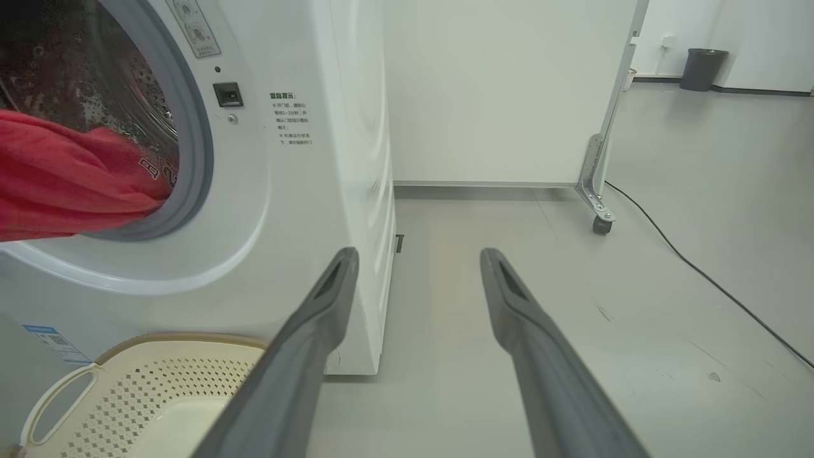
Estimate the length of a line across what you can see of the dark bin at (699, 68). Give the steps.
Physical size ≈ 27.6 cm
Opposite edges: (685, 65), (717, 73)
Size in pixels = √((717 − 685)² + (73 − 65)²) = 33 px
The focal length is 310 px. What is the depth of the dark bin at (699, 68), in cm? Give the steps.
Depth = focal length × physical size / size in pixels = 310 × 27.6 / 33 = 259.3 cm
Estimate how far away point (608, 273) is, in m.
0.727
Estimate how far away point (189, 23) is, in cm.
24.8
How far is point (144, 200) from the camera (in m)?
0.332
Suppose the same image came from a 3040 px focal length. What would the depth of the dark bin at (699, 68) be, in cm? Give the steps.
Depth = focal length × physical size / size in pixels = 3040 × 27.6 / 33 = 2542.5 cm
